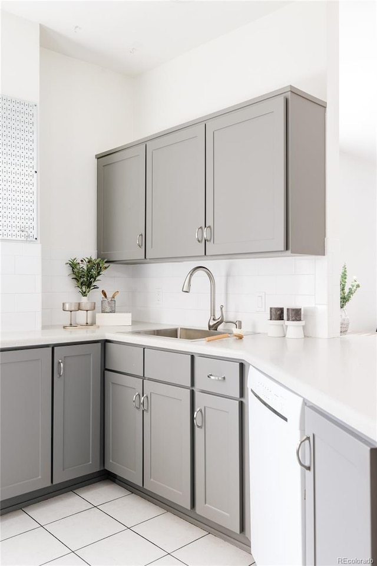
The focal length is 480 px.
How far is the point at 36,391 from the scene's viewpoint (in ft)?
8.57

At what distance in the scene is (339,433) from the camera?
112cm

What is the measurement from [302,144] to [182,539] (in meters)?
2.03

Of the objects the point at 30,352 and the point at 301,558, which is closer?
the point at 301,558

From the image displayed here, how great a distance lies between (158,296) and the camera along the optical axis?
363 centimetres

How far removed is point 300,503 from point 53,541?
4.61 feet

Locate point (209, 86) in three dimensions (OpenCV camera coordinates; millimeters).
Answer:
(141, -1323, 3230)

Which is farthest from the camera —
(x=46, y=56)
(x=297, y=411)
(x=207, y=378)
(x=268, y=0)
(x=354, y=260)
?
(x=354, y=260)

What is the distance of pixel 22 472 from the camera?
8.34 ft

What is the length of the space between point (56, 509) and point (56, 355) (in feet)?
2.70

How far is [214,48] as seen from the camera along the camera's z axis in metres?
3.20

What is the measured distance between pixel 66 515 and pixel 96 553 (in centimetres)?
43

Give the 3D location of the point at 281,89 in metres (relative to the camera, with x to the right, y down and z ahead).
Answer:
(0.46, -0.96, 2.38)

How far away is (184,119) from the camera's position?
11.1ft

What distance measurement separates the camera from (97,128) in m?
3.67

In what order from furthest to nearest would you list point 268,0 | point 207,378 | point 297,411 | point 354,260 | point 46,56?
point 354,260
point 46,56
point 268,0
point 207,378
point 297,411

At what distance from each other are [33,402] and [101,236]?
1.43 meters

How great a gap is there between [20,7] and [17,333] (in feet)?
6.41

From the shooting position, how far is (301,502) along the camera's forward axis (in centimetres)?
140

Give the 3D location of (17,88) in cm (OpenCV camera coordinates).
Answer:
(-107, -122, 300)

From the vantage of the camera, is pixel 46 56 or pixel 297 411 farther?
pixel 46 56

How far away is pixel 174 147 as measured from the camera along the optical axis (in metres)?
3.01

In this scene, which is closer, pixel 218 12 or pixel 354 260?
pixel 218 12
